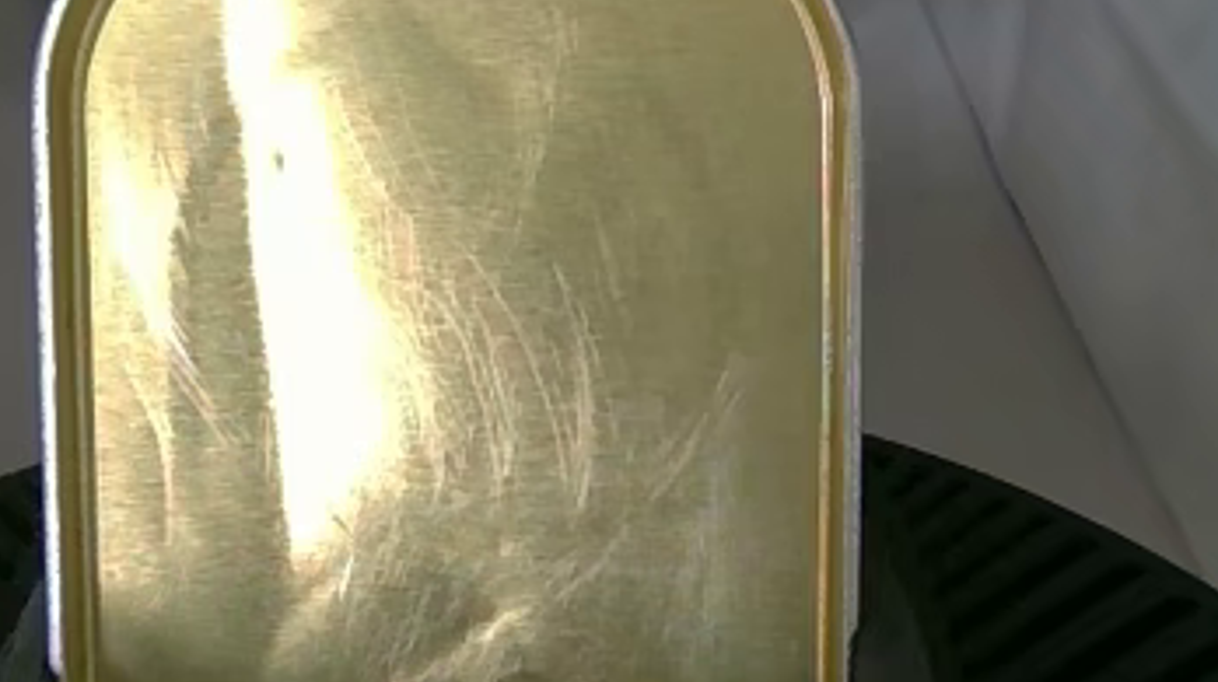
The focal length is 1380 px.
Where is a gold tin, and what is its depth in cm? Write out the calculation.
Pixel: (449, 141)
Endpoints: (54, 529), (845, 529)
Size in the image = 845 - 54 = 791 px
Actual size ≈ 5.0 cm
Distance = focal length · actual size / size in the image = 1380 · 5.0 / 791 = 8.7 cm
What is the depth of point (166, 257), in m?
0.087
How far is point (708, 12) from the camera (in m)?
0.088
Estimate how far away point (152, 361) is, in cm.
8.7
